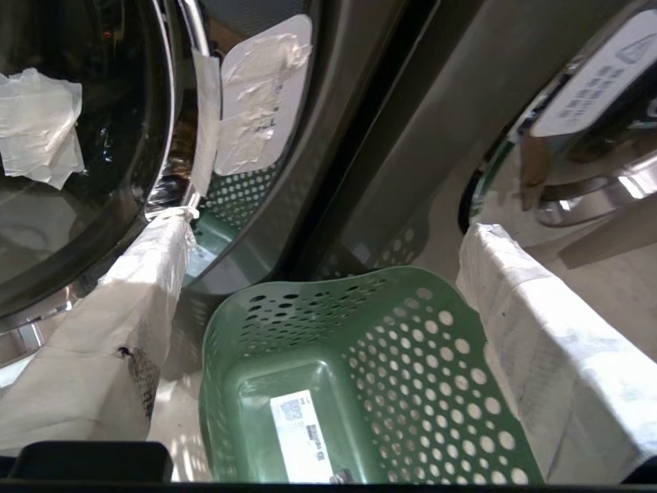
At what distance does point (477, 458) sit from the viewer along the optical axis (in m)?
0.517

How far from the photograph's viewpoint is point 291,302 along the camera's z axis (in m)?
0.522

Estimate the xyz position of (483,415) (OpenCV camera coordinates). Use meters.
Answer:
(0.169, 0.187, 0.508)

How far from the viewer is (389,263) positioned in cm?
55.8

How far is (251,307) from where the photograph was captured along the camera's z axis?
49.1cm

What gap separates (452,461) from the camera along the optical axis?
0.545 meters

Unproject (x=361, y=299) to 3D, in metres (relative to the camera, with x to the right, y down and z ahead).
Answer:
(0.040, 0.070, 0.592)

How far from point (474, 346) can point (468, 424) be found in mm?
99

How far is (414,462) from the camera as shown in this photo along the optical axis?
1.952ft

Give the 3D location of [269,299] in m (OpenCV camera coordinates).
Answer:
(-0.066, 0.058, 0.481)

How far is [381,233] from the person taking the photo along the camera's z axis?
0.479 metres

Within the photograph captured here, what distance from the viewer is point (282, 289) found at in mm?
474

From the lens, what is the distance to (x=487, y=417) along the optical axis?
0.505 metres
